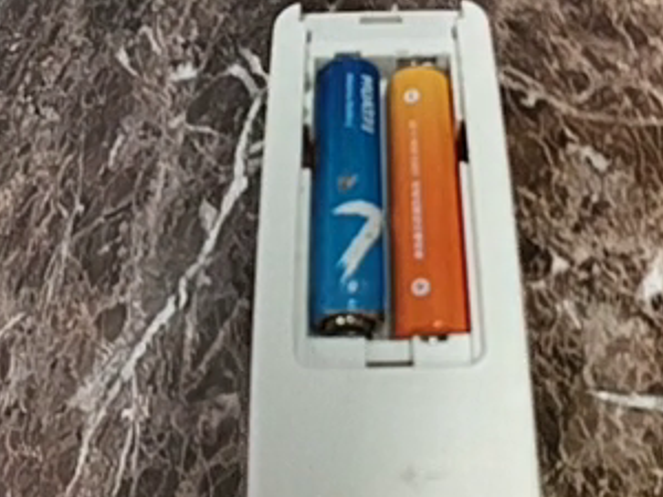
viewer distance to the blue battery at column 350, row 197	0.105 m
nearer the camera, pixel column 633, row 288 or the white remote control at column 390, row 381	The white remote control at column 390, row 381
the orange battery at column 429, row 199 distance from lens	0.103 m
pixel column 332, row 286 z distance from camera	0.100 m
measured depth of pixel column 365, row 164	0.107 m
measured distance the white remote control at column 390, row 381 to the blue battery at column 350, row 197	0.027 m
